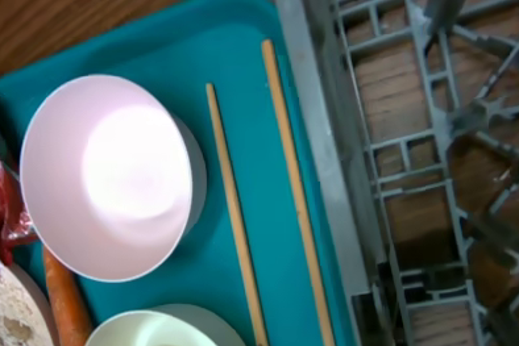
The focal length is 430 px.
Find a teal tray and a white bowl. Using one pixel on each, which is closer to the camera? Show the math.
Teal tray: pixel (185, 49), depth ≈ 26.4 cm
White bowl: pixel (112, 167), depth ≈ 29.2 cm
Comparison: 26.4 < 29.2
Closer to the camera: teal tray
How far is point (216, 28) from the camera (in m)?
0.253
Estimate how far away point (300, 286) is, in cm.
26.7
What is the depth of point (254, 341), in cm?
28.2
